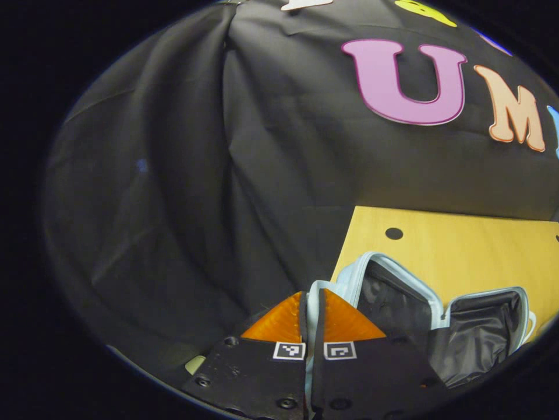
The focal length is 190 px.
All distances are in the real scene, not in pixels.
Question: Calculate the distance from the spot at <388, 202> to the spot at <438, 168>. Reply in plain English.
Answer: They're about 0.219 m apart.

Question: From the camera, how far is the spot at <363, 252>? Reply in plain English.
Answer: Depth: 0.432 m.

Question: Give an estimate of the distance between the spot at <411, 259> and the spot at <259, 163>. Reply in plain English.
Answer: Approximately 0.544 m.

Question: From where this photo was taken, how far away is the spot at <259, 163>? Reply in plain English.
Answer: I'd say 0.585 m.

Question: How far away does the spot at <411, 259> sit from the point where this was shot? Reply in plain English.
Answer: The depth is 0.356 m.

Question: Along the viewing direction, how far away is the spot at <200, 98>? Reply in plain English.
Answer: Approximately 0.396 m.

